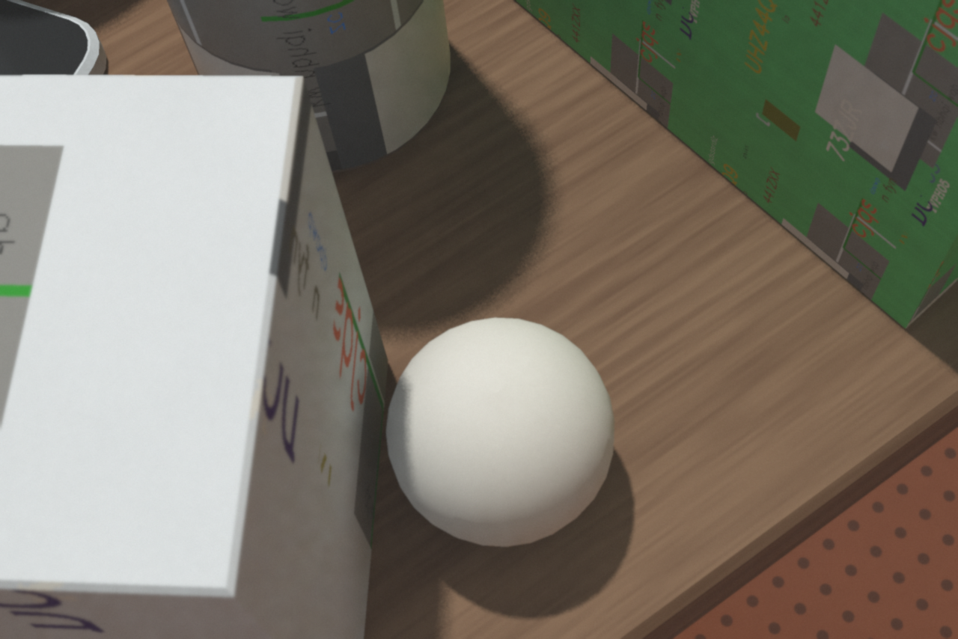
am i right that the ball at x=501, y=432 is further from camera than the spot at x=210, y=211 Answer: Yes
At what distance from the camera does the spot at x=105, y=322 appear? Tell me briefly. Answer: 15.7 cm, roughly.
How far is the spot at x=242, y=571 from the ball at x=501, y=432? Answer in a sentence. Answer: I get 7.0 cm.
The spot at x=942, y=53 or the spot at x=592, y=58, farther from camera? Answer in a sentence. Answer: The spot at x=592, y=58 is further.
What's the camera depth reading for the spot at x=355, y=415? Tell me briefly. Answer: Estimated at 21.9 cm.
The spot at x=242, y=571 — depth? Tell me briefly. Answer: 14.6 cm, roughly.
